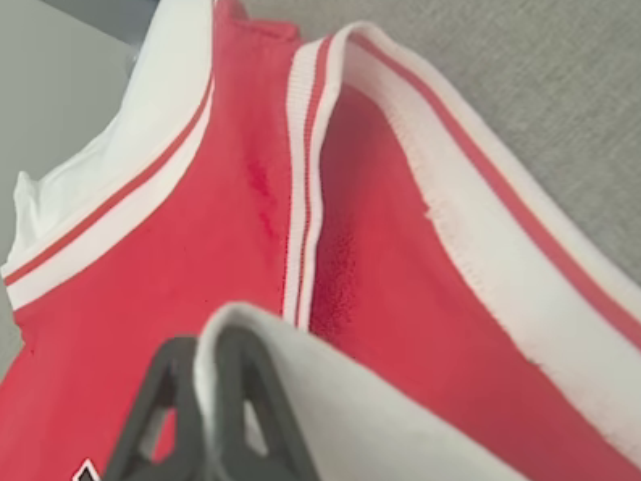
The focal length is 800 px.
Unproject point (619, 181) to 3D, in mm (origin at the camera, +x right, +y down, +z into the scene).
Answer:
(57, -12, 164)

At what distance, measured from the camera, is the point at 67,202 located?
0.278 meters

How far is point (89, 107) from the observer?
23.58 inches

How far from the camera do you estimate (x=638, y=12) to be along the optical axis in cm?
17.5

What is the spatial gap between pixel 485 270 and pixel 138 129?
12.7 cm

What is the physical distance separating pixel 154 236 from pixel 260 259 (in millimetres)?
44

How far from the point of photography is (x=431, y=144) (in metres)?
0.195

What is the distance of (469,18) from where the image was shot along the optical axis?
0.694 feet

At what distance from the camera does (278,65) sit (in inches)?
8.45

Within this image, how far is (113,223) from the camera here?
254mm

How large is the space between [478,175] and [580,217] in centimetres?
2.6

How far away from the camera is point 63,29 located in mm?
544

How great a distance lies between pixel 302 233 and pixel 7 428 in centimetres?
15.8

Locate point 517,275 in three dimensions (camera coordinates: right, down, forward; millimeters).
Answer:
(39, 7, 169)

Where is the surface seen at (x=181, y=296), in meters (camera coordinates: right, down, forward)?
(-0.041, 0.016, 0.231)

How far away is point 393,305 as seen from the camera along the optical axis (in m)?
0.188

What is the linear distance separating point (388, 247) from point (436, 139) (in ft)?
0.092

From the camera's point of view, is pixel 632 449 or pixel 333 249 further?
pixel 333 249

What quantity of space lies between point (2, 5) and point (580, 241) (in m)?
0.471
